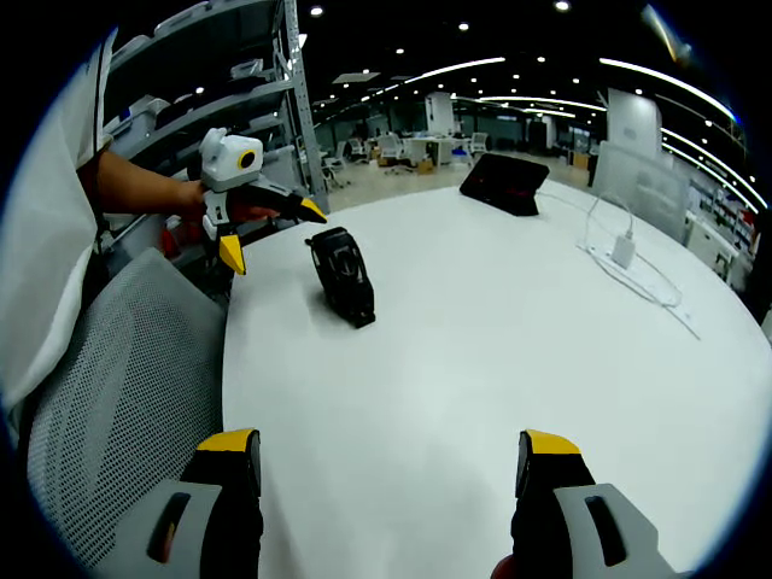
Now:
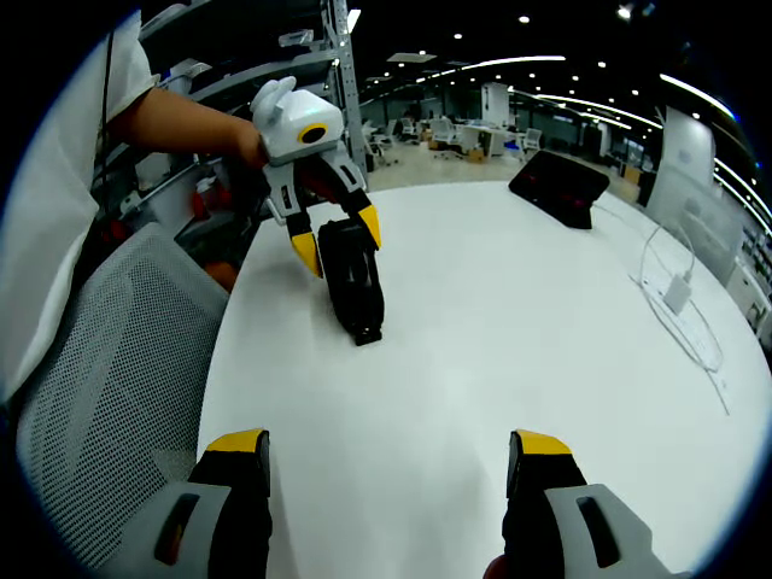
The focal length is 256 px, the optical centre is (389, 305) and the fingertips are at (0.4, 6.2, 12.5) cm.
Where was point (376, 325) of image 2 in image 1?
[370, 309]
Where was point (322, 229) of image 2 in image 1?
[314, 238]
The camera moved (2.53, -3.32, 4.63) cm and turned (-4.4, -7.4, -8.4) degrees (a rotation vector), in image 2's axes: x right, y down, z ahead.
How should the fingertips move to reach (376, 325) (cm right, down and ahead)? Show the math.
Same point in image 1: (370, 309)
Lens distortion: small
Corrected for the turn = (370, 309) rotated by (4.4, 7.4, 8.4) degrees = (404, 289)
Disparity in y = 289 − 325 = -36 px
Pixels from centre = 289 − 305 = -16 px
Depth = (focal length × move down − pixels from centre × move ahead) / disparity = (256 × (-3.32) − (-16) × 4.63) / (-36) = (-849.92 − (-74.08)) / (-36) = -775.84 / (-36) = 21.6 cm
Right of the camera = (x − centre x) × depth / focal length = (376 − 389) × 21.6 / 256 = -1.1 cm
Down from the camera = (y − centre y) × depth / focal length = (325 − 305) × 21.6 / 256 = 1.7 cm
Offset = (right, down, depth) − fingertips = (-1.1, 1.7, 21.6) − (0.4, 6.2, 12.5) = (-1.5, -4.5, 9.1) cm
Would the fingertips close on that exact spot? no
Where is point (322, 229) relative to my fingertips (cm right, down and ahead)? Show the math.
Same point in image 1: (314, 238)
Lens distortion: small
Corrected for the turn = (314, 238) rotated by (4.4, 7.4, 8.4) degrees = (359, 211)
Disparity in x = 359 − 322 = 37 px
Pixels from centre = 359 − 389 = -30 px
Depth = (focal length × move right − pixels from centre × move ahead) / disparity = (256 × 2.53 − (-30) × 4.63) / 37 = (647.68 − (-138.9)) / 37 = 786.58 / 37 = 21.3 cm
Right of the camera ≈ -5.9 cm
Down from the camera ≈ -6.7 cm
Offset = (right, down, depth) − fingertips = (-5.9, -6.7, 21.3) − (0.4, 6.2, 12.5) = (-6.3, -12.9, 8.8) cm
Would the fingertips close on that exact spot? no
